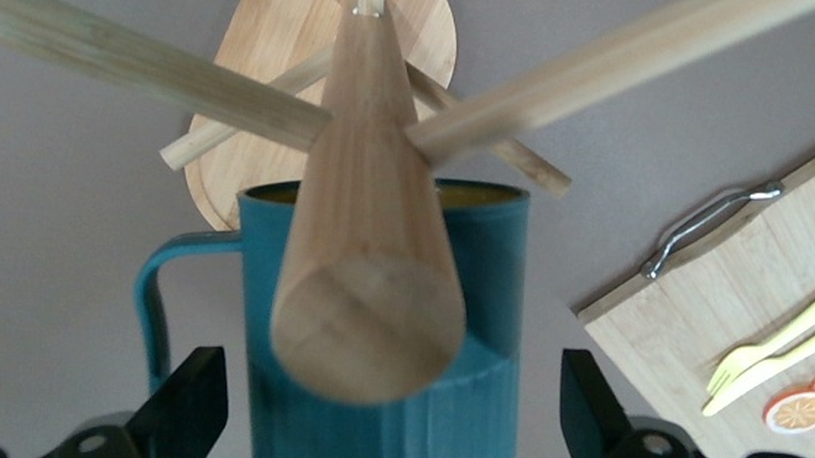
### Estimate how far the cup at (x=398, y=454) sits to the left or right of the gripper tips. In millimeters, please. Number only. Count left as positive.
-5

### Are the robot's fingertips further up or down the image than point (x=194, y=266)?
down

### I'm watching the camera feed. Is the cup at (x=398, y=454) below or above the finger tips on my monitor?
below

